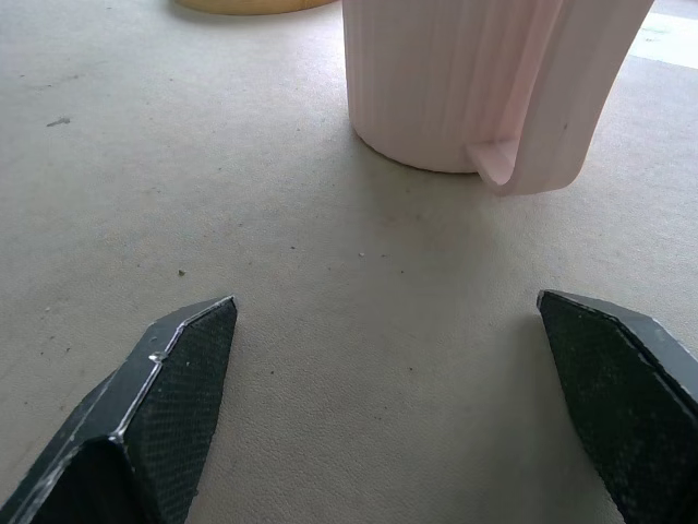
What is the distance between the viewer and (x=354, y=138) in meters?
0.155

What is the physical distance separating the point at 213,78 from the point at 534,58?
13.6cm

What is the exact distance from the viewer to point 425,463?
0.271 feet

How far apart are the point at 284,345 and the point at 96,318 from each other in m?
0.049

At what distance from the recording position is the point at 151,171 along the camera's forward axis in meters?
0.147

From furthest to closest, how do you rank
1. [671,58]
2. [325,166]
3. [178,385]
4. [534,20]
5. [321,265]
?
1. [671,58]
2. [325,166]
3. [321,265]
4. [534,20]
5. [178,385]

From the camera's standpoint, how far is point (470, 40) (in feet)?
0.325

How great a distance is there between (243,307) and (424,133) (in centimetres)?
7.0

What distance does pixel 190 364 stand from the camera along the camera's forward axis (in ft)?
0.246

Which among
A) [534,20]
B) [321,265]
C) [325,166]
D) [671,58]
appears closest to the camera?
[534,20]

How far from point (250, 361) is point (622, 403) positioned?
0.073 m

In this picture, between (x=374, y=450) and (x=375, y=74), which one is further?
(x=375, y=74)

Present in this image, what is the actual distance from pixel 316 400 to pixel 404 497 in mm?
26

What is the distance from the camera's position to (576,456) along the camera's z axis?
0.083 metres

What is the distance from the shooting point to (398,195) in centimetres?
13.4

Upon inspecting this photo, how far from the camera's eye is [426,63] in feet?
0.352

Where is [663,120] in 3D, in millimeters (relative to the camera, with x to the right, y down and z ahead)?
(118, -52, 157)

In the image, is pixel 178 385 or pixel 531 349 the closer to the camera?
pixel 178 385

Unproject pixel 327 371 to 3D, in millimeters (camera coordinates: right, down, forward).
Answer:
(-3, 25, 96)

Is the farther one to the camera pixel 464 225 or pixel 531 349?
pixel 464 225

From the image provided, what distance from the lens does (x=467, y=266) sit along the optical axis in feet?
0.376

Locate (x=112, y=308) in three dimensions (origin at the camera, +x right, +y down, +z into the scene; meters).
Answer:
(-0.059, 0.012, 0.109)

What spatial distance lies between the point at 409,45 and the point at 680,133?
0.373ft
